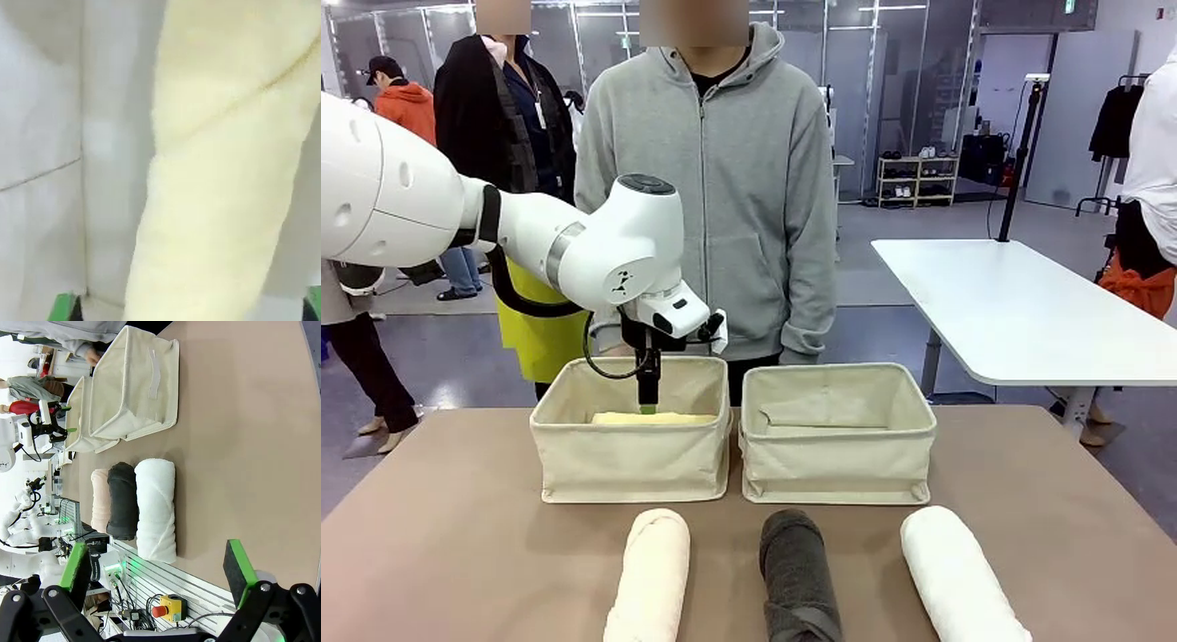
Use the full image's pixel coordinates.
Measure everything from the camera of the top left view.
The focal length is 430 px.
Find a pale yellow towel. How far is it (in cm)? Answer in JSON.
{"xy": [227, 150], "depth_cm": 18.4}
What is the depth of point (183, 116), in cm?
18.2
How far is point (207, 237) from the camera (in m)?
0.205
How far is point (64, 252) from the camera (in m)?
0.294
